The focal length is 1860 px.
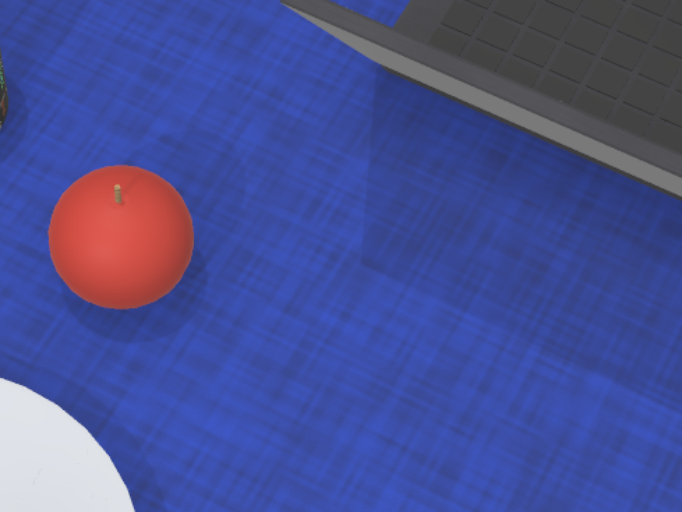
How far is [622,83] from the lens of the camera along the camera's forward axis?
2.879ft

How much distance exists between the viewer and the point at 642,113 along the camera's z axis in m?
0.87

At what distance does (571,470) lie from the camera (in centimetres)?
78.4

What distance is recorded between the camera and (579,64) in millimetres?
882

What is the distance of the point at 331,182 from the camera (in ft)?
2.80

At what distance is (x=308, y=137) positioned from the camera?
2.844ft

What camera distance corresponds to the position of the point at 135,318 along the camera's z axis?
81.1 cm
